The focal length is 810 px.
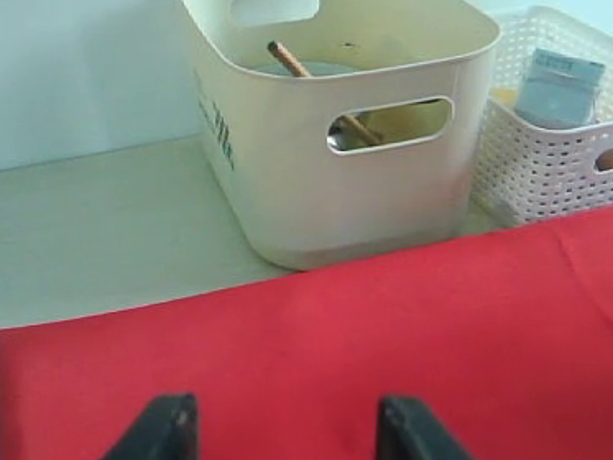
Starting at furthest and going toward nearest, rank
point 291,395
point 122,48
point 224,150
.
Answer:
1. point 122,48
2. point 224,150
3. point 291,395

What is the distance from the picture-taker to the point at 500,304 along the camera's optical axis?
0.48 meters

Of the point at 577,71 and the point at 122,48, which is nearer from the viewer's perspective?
the point at 577,71

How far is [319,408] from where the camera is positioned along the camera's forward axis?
42.2 centimetres

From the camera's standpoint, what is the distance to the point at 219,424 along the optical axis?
412 millimetres

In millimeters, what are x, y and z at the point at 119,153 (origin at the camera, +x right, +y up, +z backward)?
(-159, 65, -682)

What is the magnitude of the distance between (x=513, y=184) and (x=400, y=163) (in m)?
0.10

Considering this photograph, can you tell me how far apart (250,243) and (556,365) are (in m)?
0.21

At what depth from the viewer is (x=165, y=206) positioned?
60.7cm

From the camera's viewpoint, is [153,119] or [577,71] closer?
[577,71]

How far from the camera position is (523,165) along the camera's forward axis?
1.746 ft

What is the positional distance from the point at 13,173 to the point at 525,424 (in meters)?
0.45

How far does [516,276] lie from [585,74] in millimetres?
131

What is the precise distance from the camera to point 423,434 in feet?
0.34

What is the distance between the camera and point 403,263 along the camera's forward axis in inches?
20.02

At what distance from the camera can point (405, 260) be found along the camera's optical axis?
20.13 inches

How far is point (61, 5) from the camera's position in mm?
609

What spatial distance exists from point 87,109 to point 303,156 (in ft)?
0.87

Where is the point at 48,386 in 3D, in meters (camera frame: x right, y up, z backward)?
(-0.136, -0.083, -0.422)

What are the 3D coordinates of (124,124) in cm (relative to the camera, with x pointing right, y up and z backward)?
(-15.4, 8.9, -67.8)

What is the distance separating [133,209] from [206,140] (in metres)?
0.08

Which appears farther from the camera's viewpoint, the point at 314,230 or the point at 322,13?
the point at 322,13

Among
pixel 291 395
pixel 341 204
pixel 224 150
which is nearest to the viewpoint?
pixel 291 395
